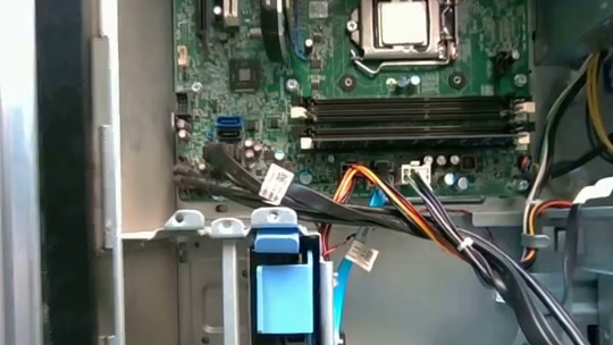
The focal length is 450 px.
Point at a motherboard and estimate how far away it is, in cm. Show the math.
Position in the image: (321, 61)
Endpoints: (175, 75), (529, 75)
Span in the image = 529 - 175 = 354 px
Physical span: about 24.4 cm
Depth = focal length * physical span / span in the image = 450 * 24.4 / 354 = 31.0 cm
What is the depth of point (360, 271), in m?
0.33
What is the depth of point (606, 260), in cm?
22.9
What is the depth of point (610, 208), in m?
0.22
